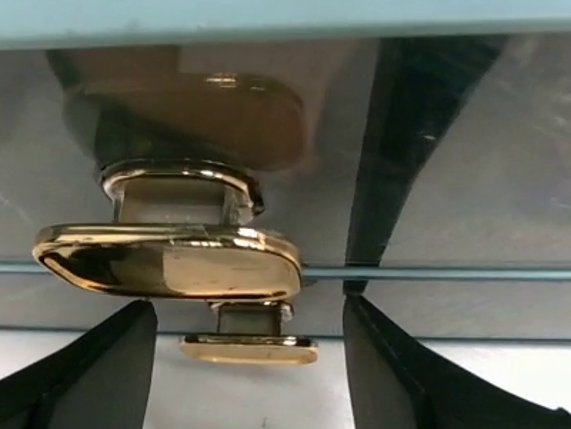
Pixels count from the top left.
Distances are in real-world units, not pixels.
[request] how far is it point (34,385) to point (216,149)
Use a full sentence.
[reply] Point (216,149) lies at a distance from point (34,385) of about 4.7 centimetres.
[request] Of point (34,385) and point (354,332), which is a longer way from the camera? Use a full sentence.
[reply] Between point (34,385) and point (354,332), the greater distance from the camera belongs to point (354,332).
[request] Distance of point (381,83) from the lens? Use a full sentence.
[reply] Point (381,83) lies at roughly 7.7 centimetres from the camera.
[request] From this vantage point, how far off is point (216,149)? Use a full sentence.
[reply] In camera coordinates, point (216,149) has a depth of 9.3 centimetres.
